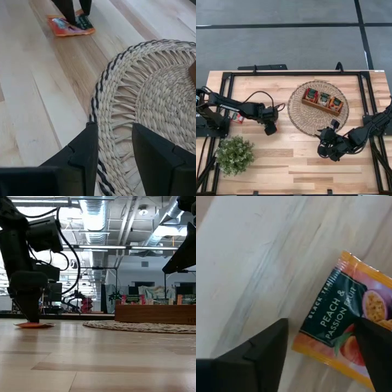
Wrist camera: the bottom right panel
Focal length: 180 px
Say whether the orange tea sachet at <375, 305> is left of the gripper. no
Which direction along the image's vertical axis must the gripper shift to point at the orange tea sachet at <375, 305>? up
